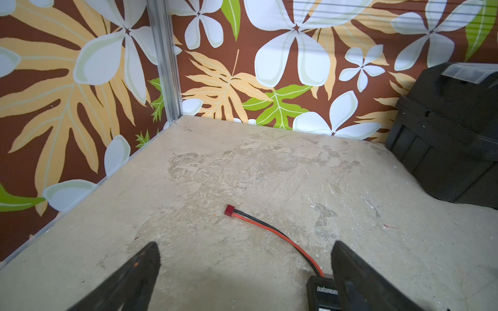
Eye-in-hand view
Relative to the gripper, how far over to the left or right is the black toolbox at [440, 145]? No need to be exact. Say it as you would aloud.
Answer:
right: three hundred twenty-three millimetres
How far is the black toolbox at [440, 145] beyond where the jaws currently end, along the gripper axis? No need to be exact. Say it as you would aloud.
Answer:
two hundred four millimetres
